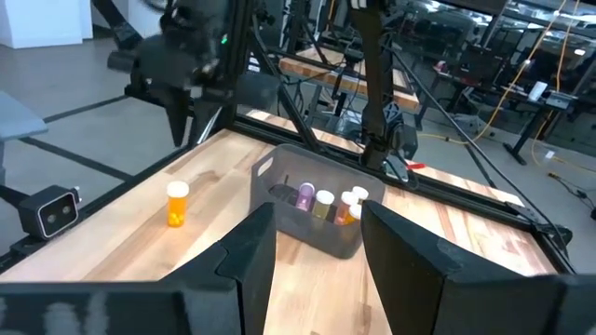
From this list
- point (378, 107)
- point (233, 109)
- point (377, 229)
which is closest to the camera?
point (377, 229)

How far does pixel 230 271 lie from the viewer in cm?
6.1

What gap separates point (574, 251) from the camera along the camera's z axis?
7.249 feet

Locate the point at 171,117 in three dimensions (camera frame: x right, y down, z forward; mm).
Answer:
(-143, -55, 349)

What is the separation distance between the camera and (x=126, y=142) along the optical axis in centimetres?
218.0

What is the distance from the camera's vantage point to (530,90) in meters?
3.553

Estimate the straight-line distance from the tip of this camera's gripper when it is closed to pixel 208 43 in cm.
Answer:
26.7

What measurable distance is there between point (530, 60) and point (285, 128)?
4.253 metres

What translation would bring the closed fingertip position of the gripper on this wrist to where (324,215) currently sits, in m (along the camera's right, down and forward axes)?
(0.032, 0.056, 0.348)

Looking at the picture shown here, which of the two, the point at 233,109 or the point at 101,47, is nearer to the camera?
the point at 233,109

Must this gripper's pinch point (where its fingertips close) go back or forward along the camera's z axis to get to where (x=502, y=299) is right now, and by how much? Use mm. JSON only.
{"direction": "back", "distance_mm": 64}

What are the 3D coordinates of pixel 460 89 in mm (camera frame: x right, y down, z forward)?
(2250, -1042, 4139)

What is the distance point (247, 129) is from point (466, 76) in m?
3.774

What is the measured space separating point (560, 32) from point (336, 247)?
185.29 inches

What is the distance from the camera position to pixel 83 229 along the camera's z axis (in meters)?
0.375

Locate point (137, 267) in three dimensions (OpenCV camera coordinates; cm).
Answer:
(-18.3, 11.7, 34.8)

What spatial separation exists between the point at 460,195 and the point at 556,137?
4.791m

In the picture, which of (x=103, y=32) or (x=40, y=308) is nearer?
(x=40, y=308)

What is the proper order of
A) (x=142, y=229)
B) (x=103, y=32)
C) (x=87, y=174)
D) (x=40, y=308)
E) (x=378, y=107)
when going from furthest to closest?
(x=103, y=32)
(x=87, y=174)
(x=378, y=107)
(x=142, y=229)
(x=40, y=308)

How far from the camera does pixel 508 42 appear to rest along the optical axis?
3664 mm

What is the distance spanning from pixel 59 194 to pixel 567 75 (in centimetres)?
501.8

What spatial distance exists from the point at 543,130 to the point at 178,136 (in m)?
5.275

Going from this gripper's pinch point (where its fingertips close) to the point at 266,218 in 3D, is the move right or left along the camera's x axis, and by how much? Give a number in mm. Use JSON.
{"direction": "left", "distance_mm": 19}

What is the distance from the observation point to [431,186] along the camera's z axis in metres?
0.678

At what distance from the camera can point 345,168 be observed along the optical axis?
1.673 ft

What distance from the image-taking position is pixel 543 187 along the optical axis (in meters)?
3.182

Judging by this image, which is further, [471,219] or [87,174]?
[87,174]
